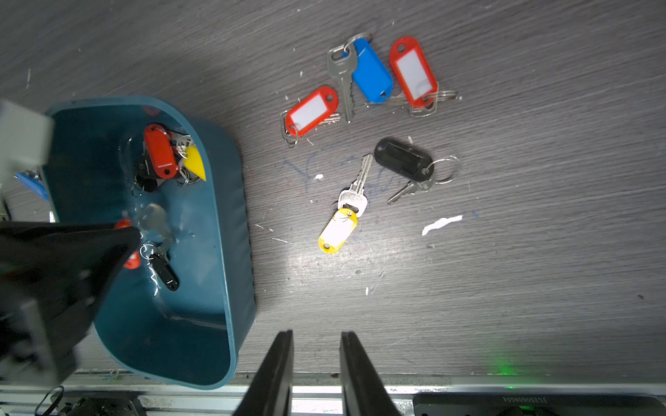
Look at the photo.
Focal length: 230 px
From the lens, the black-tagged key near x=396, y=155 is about 0.190 meters away.
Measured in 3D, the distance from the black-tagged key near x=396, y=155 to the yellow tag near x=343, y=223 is 0.071 meters.
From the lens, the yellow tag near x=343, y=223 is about 0.214 meters away.
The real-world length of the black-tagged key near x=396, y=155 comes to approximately 0.049 meters.
